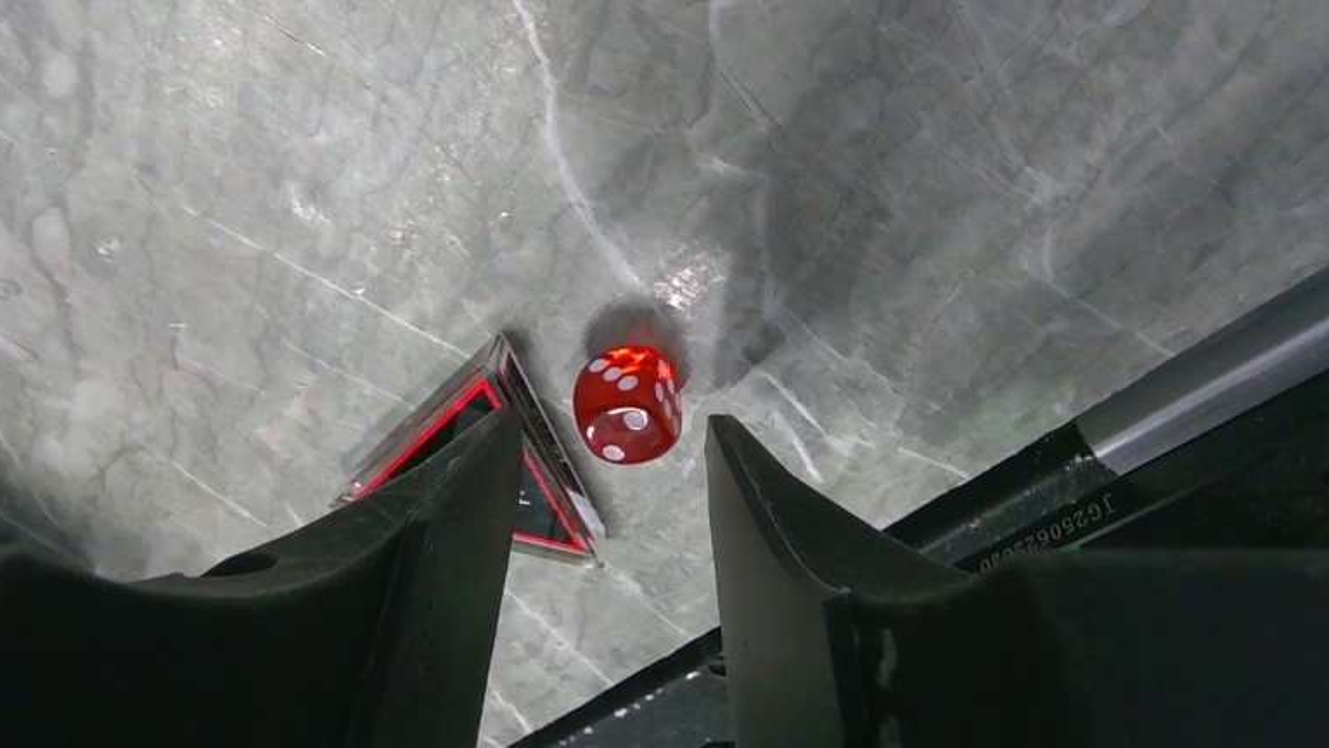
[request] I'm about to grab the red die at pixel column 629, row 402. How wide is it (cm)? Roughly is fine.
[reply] 2 centimetres
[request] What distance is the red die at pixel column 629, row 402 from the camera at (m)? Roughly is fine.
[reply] 0.14 metres
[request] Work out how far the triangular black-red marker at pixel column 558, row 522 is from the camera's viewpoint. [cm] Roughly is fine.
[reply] 18 centimetres
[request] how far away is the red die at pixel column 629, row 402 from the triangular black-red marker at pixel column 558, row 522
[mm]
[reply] 53 millimetres
